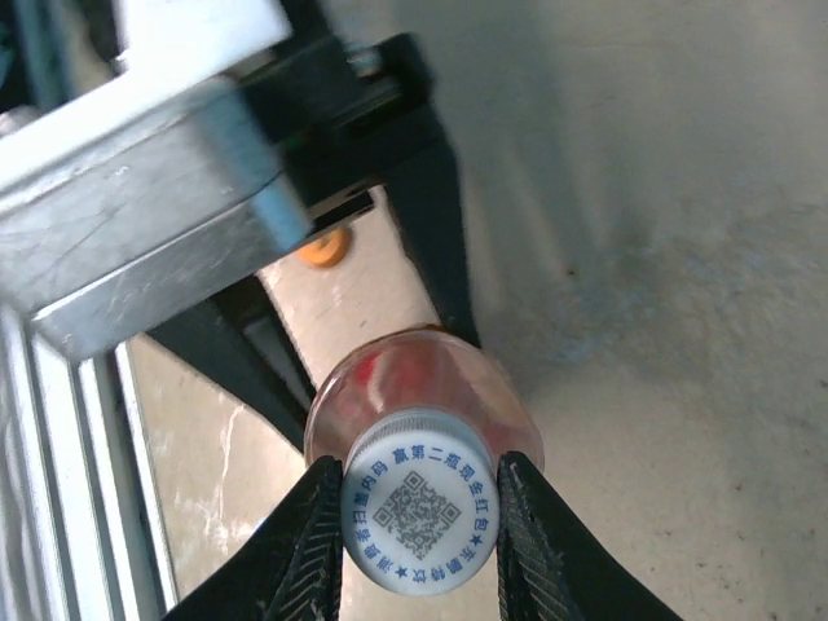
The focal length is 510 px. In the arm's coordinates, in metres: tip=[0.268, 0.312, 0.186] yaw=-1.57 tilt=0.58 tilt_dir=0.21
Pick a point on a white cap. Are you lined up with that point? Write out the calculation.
White cap: at (418, 518)
Spot straight below the gripper: (422, 480)
Error right in the picture ~ 0.001 m
Error up in the picture ~ -0.005 m
Picture right, in the arm's axes = (cos(yaw), sin(yaw)) = (cos(-1.57), sin(-1.57)) = (0.001, -1.000)
Picture up, in the arm's axes = (-sin(yaw), cos(yaw)) = (1.000, 0.001)
Move = error right * picture right + error up * picture up = 0.001 * (0.001, -1.000) + (-0.005) * (1.000, 0.001) = (-0.005, -0.001) m
Target = tip + move = (0.268, 0.312) + (-0.005, -0.001) = (0.263, 0.311) m
Distance to move = sqrt((-0.005)**2 + (-0.001)**2) = 0.005 m
Lined up (within 0.02 m)? 0.005 < 0.02, so yes
